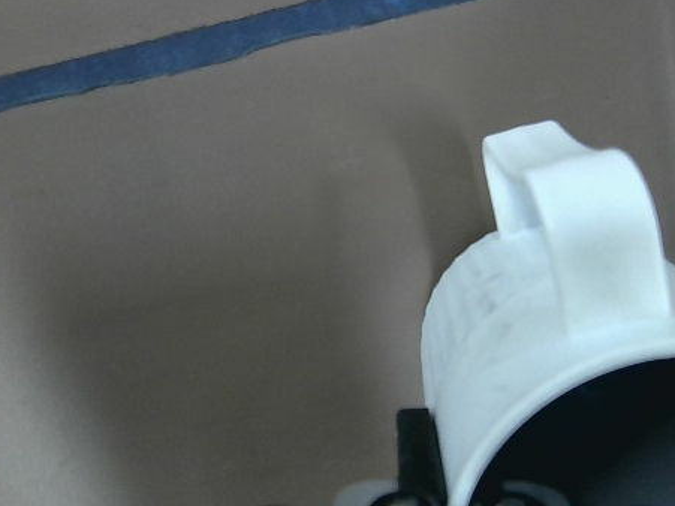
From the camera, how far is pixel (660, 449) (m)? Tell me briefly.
Estimated at 0.18 metres.
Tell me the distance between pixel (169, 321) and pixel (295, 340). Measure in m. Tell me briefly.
0.04 metres or so.
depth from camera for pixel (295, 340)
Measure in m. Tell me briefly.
0.20 metres or so.
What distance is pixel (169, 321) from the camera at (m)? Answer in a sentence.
The depth is 0.20 metres.
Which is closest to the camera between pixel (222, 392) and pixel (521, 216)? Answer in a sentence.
Pixel (521, 216) is closest.
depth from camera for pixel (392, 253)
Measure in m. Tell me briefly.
Maybe 0.19 metres.
